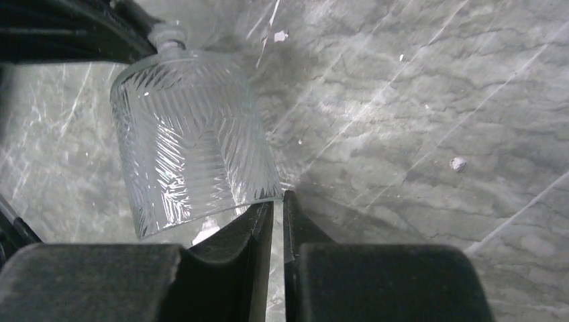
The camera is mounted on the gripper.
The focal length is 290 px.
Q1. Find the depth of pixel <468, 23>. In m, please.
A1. That's 0.120 m.

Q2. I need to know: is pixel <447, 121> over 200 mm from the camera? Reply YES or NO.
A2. NO

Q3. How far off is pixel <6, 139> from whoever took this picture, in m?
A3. I'd say 0.336 m.

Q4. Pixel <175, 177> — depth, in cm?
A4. The camera is 11.3 cm from pixel <175, 177>.

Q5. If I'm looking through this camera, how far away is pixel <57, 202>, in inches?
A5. Close to 11.2 in.

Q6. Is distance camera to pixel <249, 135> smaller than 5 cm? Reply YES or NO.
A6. NO

